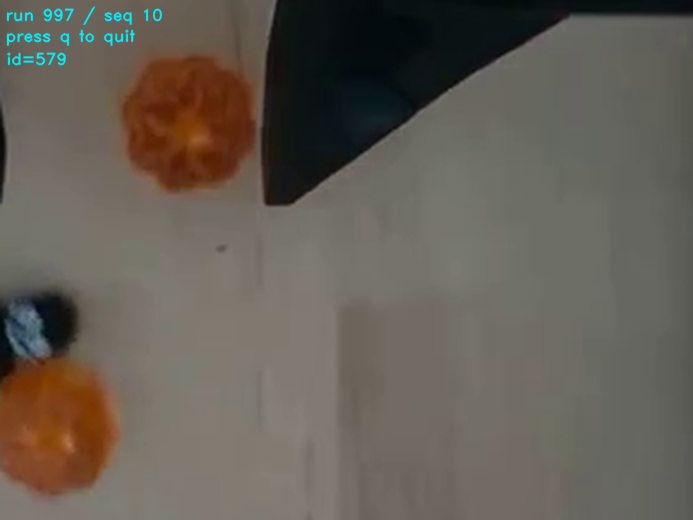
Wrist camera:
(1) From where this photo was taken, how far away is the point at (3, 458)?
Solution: 5.1 inches
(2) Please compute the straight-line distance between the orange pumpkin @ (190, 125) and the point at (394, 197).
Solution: 1.5 inches
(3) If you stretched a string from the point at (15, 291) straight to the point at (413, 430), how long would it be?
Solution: 3.1 inches
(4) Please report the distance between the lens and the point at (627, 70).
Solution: 5.7 inches
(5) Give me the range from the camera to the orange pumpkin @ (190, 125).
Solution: 5.1 inches
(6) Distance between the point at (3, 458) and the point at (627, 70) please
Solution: 5.1 inches
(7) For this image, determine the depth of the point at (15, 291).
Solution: 5.3 inches
